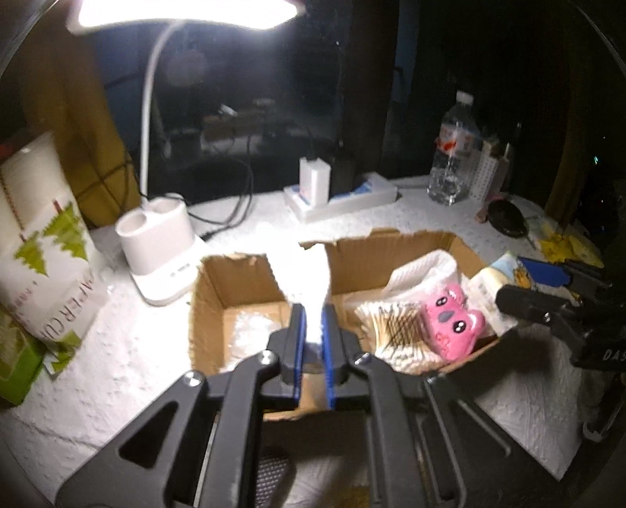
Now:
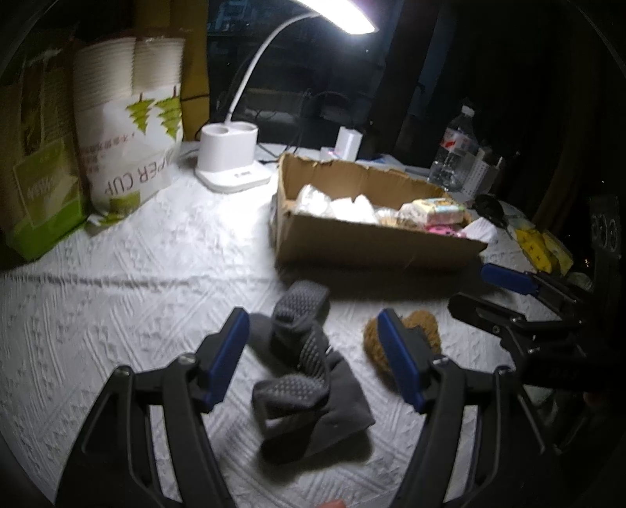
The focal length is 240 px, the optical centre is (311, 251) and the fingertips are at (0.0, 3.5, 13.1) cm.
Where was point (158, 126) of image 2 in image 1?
[59, 254]
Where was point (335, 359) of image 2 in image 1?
out of view
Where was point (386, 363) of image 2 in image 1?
out of view
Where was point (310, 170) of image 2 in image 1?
[246, 269]
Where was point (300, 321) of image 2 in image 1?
out of view
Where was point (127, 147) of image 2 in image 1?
[37, 297]
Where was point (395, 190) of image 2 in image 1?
[383, 258]
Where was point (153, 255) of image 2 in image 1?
[105, 412]
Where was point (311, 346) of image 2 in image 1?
out of view
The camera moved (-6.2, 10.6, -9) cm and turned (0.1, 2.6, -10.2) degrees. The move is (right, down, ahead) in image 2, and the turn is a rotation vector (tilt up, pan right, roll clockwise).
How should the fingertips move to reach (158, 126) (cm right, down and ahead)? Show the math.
Match in image 1: (59, 254)
Lens distortion: too large to triangulate
Estimated depth ≈ 20.6 cm
Right of the camera ≈ -17.6 cm
Down from the camera ≈ -14.5 cm
Offset = (right, down, depth) - fingertips = (-17.6, -14.5, 20.6) - (0.0, 3.5, 13.1) = (-17.6, -18.0, 7.5) cm
Would the fingertips close on that exact spot? no
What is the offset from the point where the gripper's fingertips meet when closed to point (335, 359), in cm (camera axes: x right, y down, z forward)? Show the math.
Match in image 1: out of view, so can't triangulate
Estimated depth ≈ 15.1 cm
Right of the camera ≈ 1.6 cm
Down from the camera ≈ 7.3 cm
Offset = (right, down, depth) - fingertips = (1.6, 7.3, 15.1) - (0.0, 3.5, 13.1) = (1.6, 3.8, 2.0) cm
Would the fingertips close on that exact spot? no
